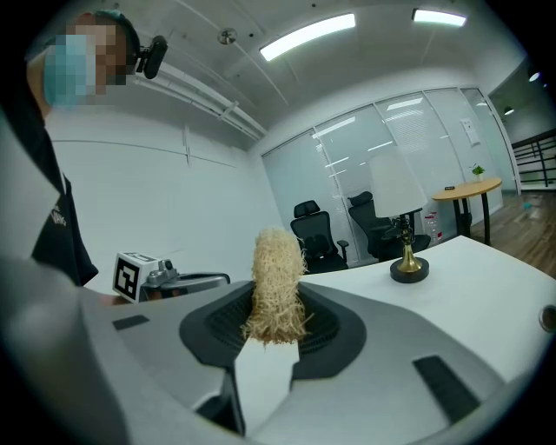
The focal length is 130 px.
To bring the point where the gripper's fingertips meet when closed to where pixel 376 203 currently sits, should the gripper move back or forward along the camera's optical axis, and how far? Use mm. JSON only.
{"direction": "forward", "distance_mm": 220}

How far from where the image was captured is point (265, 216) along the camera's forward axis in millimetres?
2404

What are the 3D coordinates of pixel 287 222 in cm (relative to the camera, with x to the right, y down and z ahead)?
(20.4, 6.9, 234.1)

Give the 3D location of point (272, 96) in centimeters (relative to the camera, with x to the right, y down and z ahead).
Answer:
(-8.8, -256.7, 216.9)

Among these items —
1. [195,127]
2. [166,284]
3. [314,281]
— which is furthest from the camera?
[195,127]

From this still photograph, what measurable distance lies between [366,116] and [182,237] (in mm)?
2985

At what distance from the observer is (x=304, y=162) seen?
6.897ft

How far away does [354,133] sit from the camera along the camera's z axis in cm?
166.8

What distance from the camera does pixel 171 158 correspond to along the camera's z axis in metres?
1.161

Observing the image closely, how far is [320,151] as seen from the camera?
1962 mm

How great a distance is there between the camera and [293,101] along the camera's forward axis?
2.016 metres

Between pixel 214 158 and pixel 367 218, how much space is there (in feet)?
7.282

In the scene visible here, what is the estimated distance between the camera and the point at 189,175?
133.6cm

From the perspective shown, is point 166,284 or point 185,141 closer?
point 166,284

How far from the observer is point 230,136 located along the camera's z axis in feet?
7.223

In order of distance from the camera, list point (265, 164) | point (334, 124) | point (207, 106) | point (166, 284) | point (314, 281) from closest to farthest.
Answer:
1. point (166, 284)
2. point (314, 281)
3. point (207, 106)
4. point (334, 124)
5. point (265, 164)

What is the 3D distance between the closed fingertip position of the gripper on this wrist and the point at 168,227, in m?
1.347

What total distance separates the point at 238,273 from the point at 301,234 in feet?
3.137

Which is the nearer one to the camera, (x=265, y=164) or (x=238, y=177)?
(x=238, y=177)

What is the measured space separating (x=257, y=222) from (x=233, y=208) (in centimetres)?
51.6

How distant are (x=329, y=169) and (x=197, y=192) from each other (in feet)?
6.270

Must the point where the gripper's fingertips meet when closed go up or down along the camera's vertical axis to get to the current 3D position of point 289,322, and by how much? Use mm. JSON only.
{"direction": "down", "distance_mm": 23}

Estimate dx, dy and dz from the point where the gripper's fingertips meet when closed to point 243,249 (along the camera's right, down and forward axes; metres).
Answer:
(-0.442, 0.368, 1.633)

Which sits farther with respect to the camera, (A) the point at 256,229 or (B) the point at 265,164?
(B) the point at 265,164

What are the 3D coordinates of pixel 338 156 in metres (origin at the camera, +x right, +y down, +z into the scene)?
(0.972, -0.979, 1.844)

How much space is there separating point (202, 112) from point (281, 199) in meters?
2.095

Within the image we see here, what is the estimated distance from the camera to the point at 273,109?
2.210 meters
